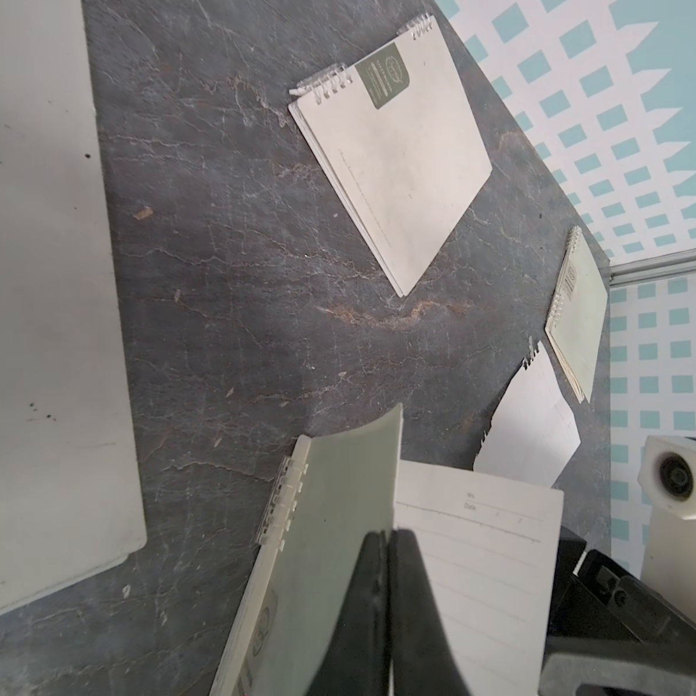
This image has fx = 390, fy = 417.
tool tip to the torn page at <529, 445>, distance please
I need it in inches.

About 15.3 inches.

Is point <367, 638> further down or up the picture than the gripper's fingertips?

Down.

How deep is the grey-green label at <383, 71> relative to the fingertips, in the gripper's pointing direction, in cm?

About 30.0 centimetres.

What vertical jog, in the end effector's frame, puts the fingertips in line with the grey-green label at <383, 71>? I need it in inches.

4.9 inches up.

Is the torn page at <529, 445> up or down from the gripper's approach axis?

Down.

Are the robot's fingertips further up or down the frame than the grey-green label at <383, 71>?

Down.

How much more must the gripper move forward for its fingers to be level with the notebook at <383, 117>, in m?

About 0.280 metres.

